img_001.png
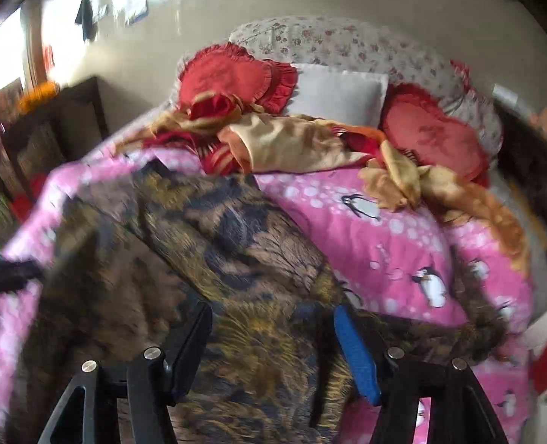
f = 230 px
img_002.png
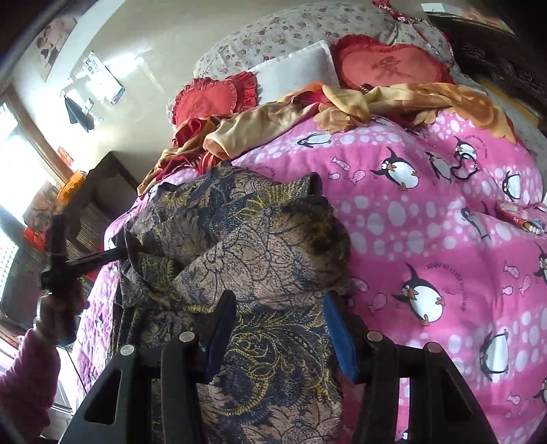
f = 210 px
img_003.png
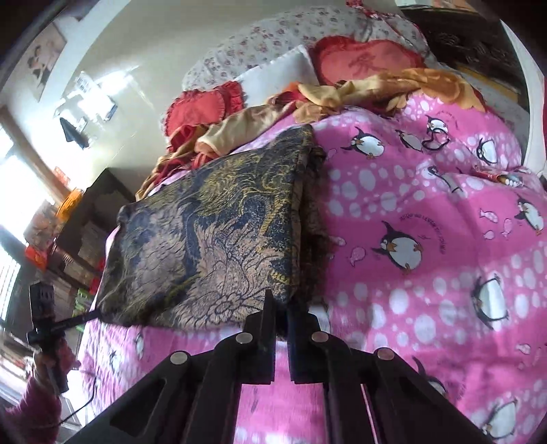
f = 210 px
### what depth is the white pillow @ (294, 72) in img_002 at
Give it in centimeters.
52.8

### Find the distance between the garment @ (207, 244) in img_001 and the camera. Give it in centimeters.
20.4

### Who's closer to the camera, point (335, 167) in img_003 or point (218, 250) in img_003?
point (218, 250) in img_003

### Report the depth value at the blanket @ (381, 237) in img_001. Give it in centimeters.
23.8

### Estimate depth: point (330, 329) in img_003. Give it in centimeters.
16.8

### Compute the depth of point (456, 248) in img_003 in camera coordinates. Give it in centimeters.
14.0

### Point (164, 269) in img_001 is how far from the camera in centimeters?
20.8

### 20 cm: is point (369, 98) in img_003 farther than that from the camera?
Yes.

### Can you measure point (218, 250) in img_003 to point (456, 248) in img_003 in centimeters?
23.0

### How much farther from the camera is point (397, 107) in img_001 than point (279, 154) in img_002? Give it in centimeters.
32.3

